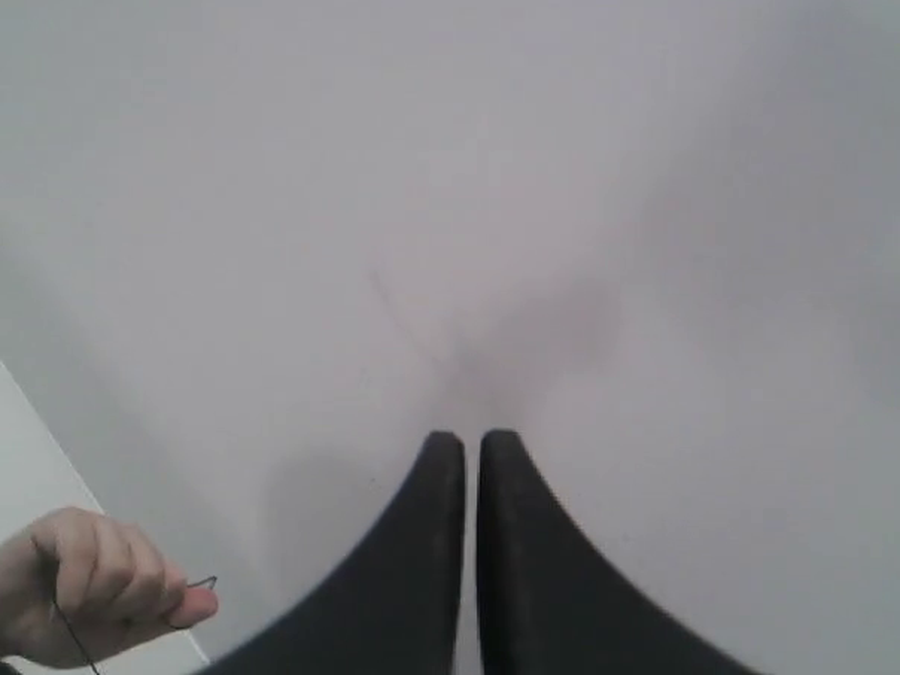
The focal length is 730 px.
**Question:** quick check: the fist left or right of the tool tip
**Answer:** left

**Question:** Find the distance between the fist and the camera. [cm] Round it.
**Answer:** 41

